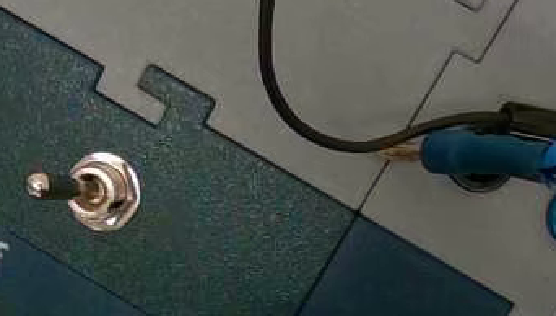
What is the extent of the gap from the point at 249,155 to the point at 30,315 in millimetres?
62

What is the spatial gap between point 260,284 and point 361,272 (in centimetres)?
2.2

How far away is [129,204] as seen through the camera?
0.149 meters

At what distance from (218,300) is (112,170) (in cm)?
3.6

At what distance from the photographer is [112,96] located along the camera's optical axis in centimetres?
15.0

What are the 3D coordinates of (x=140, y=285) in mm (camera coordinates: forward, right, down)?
(149, -30, 28)

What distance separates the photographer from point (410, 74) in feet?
0.468

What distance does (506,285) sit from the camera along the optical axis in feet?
0.459

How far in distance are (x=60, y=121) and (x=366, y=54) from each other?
0.067m

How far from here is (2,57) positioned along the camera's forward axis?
153mm

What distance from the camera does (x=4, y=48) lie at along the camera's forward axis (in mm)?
153

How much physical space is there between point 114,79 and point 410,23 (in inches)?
2.45

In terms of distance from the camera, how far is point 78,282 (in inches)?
5.94

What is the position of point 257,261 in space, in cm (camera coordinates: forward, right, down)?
(14.6, -0.4, 2.2)

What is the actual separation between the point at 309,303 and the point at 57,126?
67mm

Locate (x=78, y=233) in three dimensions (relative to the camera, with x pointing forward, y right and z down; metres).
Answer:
(0.151, -0.044, 0.017)

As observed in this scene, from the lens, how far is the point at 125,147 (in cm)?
15.0

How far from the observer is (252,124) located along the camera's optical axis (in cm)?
14.6
